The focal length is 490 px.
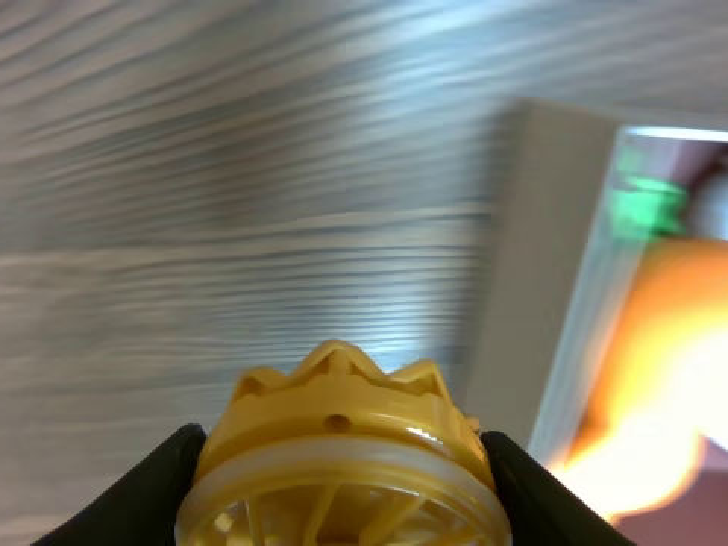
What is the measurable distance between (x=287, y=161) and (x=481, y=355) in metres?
0.127

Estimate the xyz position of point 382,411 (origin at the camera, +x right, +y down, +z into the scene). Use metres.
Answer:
(0.003, 0.021, 0.074)

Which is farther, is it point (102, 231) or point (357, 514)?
point (102, 231)

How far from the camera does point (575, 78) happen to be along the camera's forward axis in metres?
0.197

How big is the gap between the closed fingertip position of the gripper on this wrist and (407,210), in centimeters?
13.7

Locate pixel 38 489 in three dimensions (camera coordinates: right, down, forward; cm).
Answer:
(-18.6, 12.4, 27.3)

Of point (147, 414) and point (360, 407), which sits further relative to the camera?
point (147, 414)

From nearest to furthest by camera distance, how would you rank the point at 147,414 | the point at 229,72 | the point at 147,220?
1. the point at 229,72
2. the point at 147,220
3. the point at 147,414

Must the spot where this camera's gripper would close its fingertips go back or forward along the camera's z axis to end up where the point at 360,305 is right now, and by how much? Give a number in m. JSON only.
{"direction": "forward", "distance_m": 0.139}

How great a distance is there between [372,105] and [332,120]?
0.055ft

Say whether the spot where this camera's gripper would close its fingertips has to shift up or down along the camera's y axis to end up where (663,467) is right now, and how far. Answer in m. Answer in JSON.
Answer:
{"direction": "down", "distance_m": 0.040}

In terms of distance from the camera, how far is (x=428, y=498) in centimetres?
7.1

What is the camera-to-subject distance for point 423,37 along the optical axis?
0.619ft

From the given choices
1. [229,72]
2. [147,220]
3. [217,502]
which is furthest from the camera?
[147,220]

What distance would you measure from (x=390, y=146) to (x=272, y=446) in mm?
156

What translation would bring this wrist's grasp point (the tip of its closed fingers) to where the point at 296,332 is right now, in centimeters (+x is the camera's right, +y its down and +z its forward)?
(-2.9, -0.5, 14.3)

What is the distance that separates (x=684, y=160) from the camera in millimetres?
209

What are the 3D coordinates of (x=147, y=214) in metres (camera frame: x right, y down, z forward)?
(-0.094, -0.025, 0.211)

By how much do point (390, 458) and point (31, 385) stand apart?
0.249 m

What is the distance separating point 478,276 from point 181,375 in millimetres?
154

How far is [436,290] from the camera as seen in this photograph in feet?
0.762

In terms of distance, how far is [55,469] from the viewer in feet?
0.878

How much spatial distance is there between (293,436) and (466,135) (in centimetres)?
16.3

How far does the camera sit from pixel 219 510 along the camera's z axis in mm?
70

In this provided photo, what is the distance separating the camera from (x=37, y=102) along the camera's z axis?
19.1cm

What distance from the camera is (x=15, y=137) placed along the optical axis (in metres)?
0.196
